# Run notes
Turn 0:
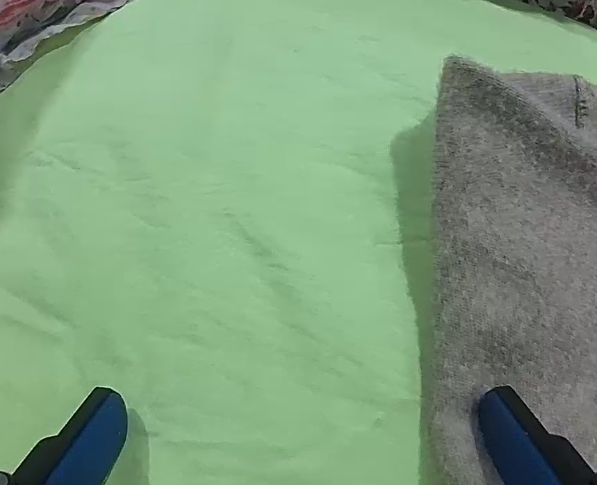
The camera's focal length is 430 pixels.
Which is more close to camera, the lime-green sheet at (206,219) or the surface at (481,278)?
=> The surface at (481,278)
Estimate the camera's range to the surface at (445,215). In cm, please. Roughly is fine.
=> Roughly 13 cm
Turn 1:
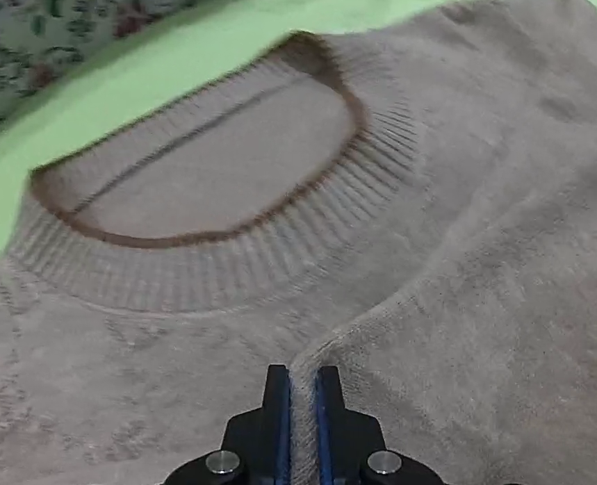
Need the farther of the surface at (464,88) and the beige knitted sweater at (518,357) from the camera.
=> The surface at (464,88)
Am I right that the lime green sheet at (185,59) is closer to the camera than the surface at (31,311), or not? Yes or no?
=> No
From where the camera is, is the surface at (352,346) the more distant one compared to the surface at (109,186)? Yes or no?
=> No
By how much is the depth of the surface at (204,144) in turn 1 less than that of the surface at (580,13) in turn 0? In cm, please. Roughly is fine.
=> 7 cm
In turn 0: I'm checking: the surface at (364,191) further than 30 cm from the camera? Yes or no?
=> No
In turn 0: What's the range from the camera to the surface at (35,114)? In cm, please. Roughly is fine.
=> Roughly 19 cm
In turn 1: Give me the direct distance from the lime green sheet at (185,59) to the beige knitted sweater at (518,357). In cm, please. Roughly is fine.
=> Roughly 23 cm
